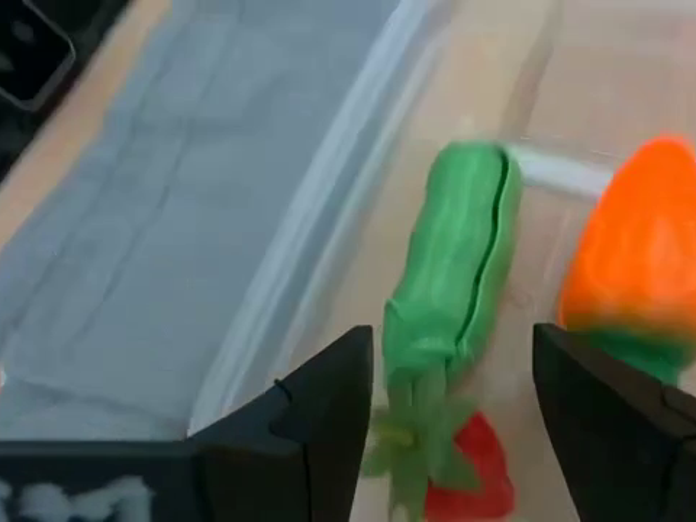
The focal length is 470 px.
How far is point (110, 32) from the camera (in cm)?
25.2
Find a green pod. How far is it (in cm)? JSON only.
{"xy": [441, 306], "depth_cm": 13.4}
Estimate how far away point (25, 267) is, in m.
0.190
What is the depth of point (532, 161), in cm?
17.9
